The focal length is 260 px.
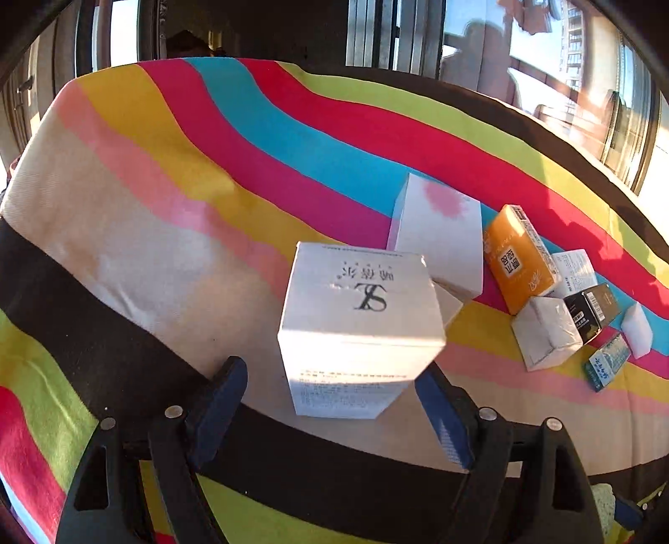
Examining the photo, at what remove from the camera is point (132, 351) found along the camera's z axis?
77mm

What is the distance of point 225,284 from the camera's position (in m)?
0.113

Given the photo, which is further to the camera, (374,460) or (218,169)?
(218,169)

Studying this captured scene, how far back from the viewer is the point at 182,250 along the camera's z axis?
0.379 feet

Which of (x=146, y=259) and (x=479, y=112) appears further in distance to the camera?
(x=479, y=112)

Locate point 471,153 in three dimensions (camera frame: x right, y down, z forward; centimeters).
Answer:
(14.3, -12.7, 22.4)

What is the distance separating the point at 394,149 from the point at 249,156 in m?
0.141

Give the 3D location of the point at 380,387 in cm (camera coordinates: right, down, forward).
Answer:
(1.5, 3.8, 7.8)

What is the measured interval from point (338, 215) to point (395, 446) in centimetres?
16.1

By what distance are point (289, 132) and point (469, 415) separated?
0.798 ft

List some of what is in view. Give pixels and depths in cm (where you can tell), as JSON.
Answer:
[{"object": "orange pack", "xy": [519, 255], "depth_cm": 15.7}, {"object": "white box", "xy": [360, 331], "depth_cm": 5.9}, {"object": "black box", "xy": [590, 308]}, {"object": "larger white carton", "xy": [439, 234], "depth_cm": 16.2}]

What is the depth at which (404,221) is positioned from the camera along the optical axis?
0.535ft

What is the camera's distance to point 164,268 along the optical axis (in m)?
0.107

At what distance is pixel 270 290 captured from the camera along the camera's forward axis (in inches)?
5.01

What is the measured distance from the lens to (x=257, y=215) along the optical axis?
0.165 m

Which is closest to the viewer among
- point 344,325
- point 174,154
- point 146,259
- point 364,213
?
point 344,325

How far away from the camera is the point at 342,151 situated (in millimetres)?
224

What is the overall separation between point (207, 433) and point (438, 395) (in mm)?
82
